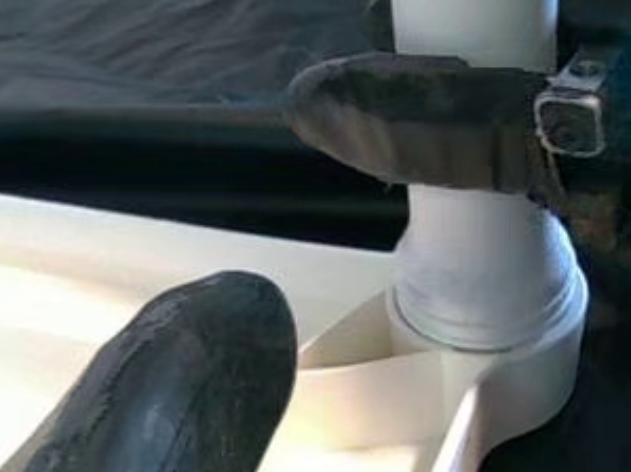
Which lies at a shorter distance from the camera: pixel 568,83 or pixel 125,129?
Pixel 568,83.
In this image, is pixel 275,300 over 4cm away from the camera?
Yes.
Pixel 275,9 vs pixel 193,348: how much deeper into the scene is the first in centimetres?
About 35.6cm.
